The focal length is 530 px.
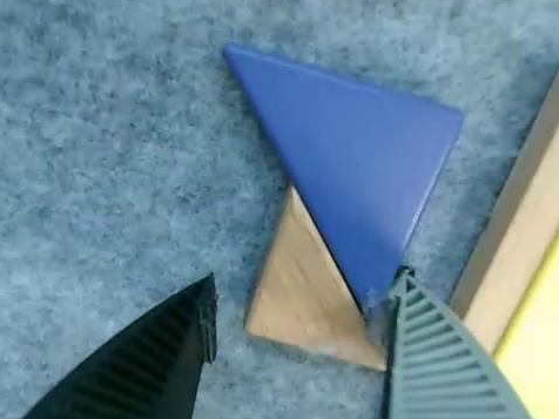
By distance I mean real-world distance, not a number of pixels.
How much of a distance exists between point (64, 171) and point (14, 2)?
0.03 metres

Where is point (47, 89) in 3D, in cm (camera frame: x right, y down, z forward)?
(-4.6, -2.4, 10.4)

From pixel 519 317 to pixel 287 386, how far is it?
2.16 inches

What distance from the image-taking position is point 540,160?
4.14 inches

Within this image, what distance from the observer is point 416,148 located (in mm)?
103

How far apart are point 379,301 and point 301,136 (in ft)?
0.13

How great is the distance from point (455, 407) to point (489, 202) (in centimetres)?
4.8

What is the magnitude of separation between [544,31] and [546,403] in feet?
0.26

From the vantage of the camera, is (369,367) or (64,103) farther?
(369,367)

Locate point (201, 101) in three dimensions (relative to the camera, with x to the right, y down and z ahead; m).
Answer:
(-0.016, -0.022, 0.106)

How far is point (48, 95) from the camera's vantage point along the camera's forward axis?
104 mm

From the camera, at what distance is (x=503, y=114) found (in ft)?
0.36

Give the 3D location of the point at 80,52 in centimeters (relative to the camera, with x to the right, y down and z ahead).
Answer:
(-3.9, -3.1, 10.2)

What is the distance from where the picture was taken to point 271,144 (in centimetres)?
11.0

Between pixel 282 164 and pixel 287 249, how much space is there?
0.02 meters

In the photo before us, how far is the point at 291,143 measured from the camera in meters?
0.10

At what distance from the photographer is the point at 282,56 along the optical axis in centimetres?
10.3

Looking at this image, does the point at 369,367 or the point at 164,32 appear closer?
the point at 164,32

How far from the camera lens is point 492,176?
11.5cm

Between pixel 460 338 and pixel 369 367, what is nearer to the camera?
pixel 460 338

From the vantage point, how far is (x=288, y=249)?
0.353 feet
